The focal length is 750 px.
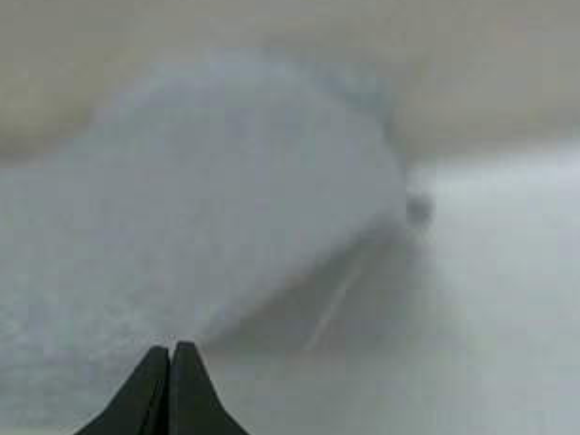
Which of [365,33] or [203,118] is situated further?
[203,118]

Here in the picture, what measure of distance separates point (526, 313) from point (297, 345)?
178 mm

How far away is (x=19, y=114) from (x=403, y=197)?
398 millimetres

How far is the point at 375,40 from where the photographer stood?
61.4cm

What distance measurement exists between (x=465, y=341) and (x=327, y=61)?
252 millimetres

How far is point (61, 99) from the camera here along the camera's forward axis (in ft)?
2.38

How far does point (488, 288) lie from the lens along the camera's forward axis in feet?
1.95

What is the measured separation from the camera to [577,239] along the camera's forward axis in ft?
1.96

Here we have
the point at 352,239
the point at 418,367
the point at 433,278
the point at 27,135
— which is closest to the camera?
the point at 418,367

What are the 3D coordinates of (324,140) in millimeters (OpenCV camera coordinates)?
(29, -68, 681)

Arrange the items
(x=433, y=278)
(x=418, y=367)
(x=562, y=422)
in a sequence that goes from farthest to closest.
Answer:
1. (x=433, y=278)
2. (x=418, y=367)
3. (x=562, y=422)

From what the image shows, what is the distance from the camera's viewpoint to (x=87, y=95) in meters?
0.71

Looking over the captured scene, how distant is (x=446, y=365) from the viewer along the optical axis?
1.853 ft

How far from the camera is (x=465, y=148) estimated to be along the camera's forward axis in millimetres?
691

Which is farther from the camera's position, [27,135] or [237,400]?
[27,135]

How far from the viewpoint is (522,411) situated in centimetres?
52.5

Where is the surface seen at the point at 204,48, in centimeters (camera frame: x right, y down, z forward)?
(-7.4, -14.4, 64.2)

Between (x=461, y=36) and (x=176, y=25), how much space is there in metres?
0.23

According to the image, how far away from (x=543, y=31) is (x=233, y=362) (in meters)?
0.35

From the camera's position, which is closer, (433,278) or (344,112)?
(433,278)

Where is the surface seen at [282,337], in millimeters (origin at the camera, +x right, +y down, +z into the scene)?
(-7, 102, 629)

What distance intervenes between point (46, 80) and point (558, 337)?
503 millimetres

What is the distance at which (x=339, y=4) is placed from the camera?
58.8 cm
